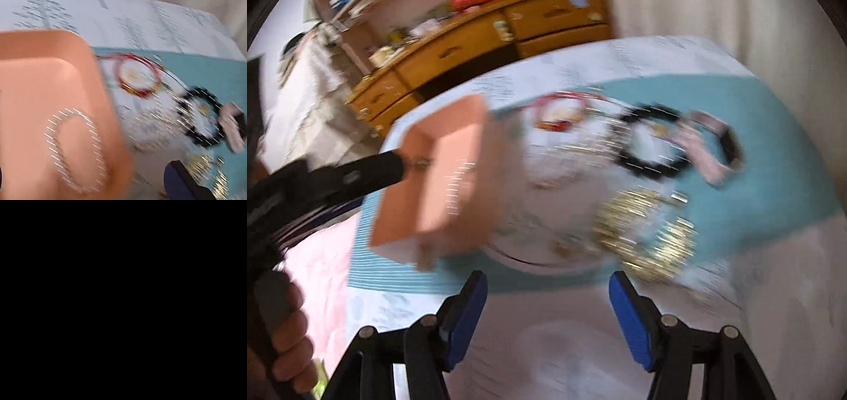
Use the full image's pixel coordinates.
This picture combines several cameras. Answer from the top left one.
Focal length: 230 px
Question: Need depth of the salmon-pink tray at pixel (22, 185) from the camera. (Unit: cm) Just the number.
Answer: 17.1

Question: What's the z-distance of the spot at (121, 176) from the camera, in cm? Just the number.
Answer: 17.7

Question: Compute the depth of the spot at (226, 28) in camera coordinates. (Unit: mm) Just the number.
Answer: 503

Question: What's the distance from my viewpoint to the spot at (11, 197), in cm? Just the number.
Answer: 16.1

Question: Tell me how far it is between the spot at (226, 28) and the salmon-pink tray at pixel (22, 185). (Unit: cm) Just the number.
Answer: 54.0

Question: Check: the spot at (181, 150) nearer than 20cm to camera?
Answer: no

